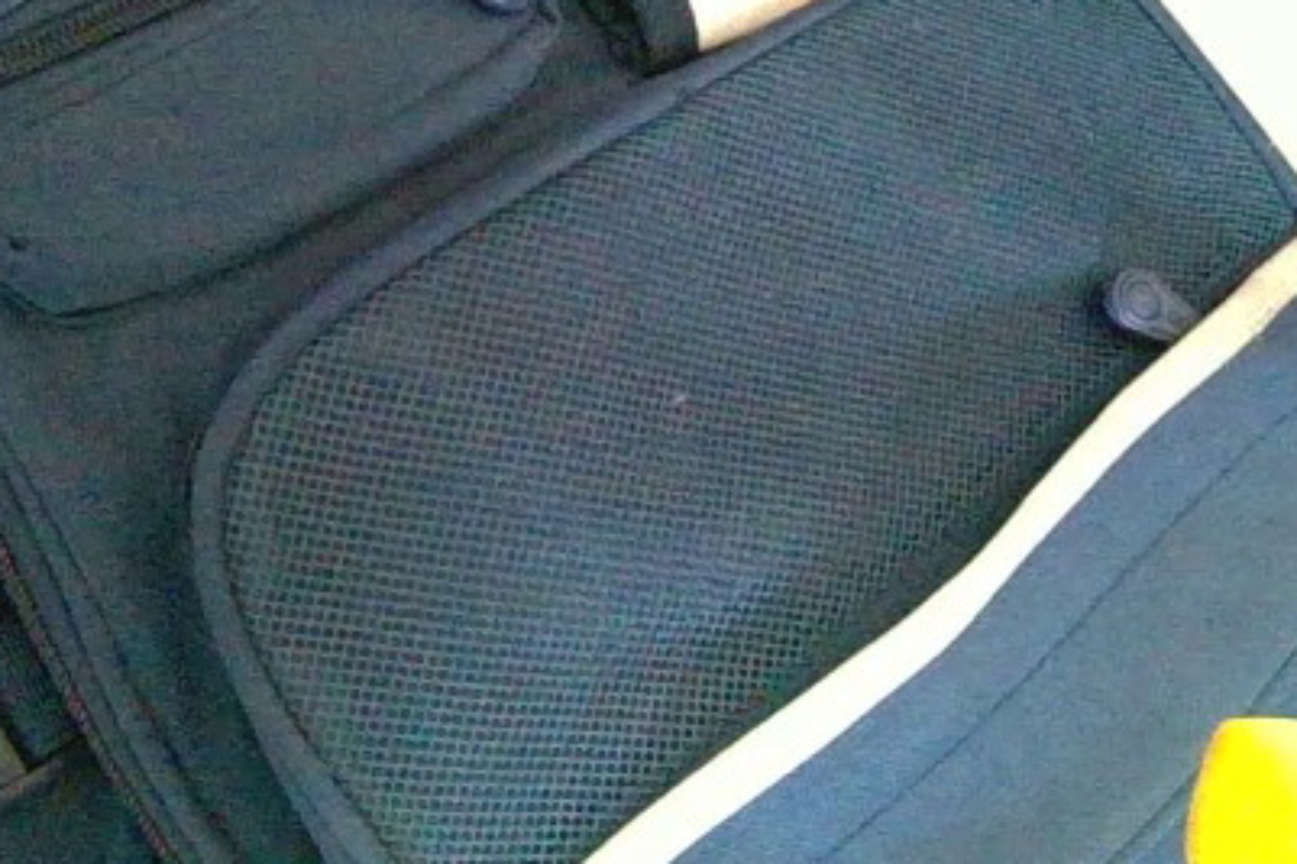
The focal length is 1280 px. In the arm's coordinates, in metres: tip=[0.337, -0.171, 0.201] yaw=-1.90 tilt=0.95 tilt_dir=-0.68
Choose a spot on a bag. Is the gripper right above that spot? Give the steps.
Bag: pixel (357, 231)
Spot straight below the gripper: (200, 845)
Gap right in the image ≈ 0.012 m
Gap up in the image ≈ 0.096 m
Image right, in the arm's axes = (cos(yaw), sin(yaw)) = (cos(-1.90), sin(-1.90)) = (-0.323, -0.946)
Image up, in the arm's axes = (-sin(yaw), cos(yaw)) = (0.946, -0.323)
Move = gap right × image right + gap up × image up = 0.012 × (-0.323, -0.946) + 0.096 × (0.946, -0.323) = (0.087, -0.042) m
Target = tip + move = (0.337, -0.171) + (0.087, -0.042) = (0.424, -0.213) m
Length of the move = √(0.087² + (-0.042)²) = 0.097 m
Lined up (within 0.02 m)? 0.097 ≥ 0.02, so no
